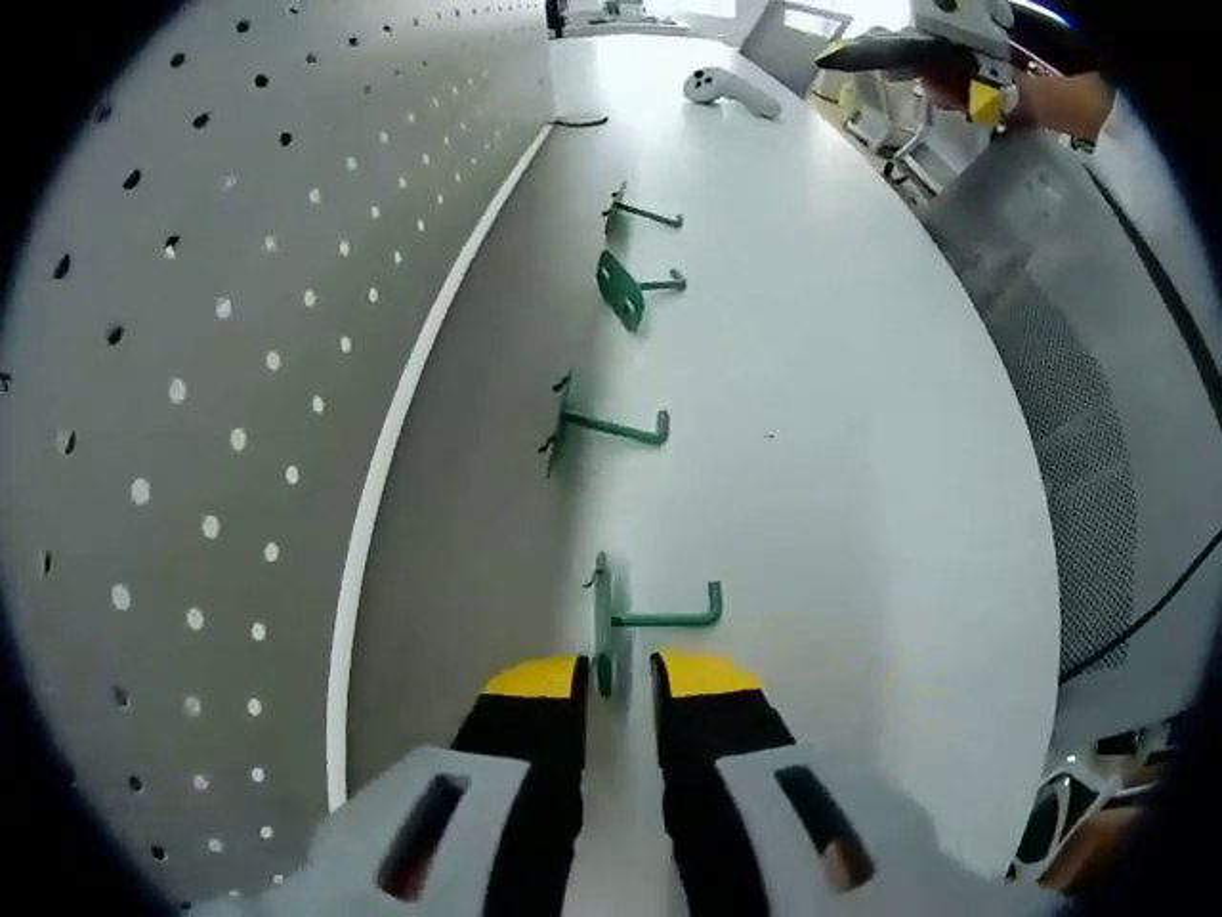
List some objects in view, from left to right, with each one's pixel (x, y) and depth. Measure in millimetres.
- green metal hook: [568, 417]; 158 mm
- green metal hook: [611, 616]; 129 mm
- green metal hook: [621, 291]; 171 mm

